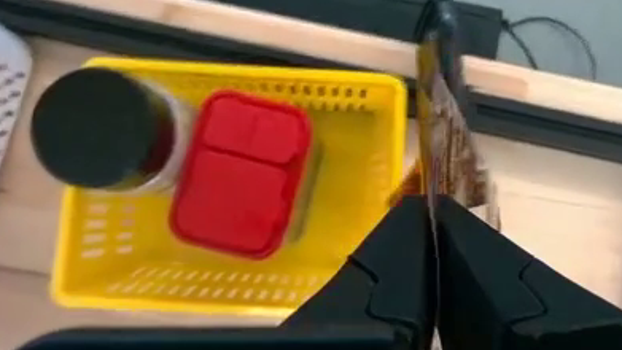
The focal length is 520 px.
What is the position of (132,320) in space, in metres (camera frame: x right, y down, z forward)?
(-0.095, 0.078, 0.305)

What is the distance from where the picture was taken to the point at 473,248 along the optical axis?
0.078 meters

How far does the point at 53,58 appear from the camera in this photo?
31.7 centimetres

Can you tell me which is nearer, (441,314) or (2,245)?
(441,314)

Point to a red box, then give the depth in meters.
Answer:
(245, 171), 0.217 meters

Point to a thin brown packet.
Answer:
(449, 161)

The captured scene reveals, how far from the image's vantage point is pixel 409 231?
0.086m

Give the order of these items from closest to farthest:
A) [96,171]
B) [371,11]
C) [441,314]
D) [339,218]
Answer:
1. [441,314]
2. [96,171]
3. [339,218]
4. [371,11]

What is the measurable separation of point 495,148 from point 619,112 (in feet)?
0.254

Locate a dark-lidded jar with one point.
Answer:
(102, 126)

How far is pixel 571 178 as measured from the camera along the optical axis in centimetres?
28.4

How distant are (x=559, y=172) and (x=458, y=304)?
0.240 metres

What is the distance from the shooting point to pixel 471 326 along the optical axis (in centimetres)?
7.2

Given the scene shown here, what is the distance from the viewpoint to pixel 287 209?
217 millimetres

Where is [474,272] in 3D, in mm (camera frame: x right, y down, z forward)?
(23, 13, 70)

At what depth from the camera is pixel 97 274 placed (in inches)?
10.55

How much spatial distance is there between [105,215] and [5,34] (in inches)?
4.31

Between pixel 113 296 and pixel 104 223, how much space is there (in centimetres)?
4.2

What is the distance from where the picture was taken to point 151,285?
268mm

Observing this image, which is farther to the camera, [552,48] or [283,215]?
[552,48]
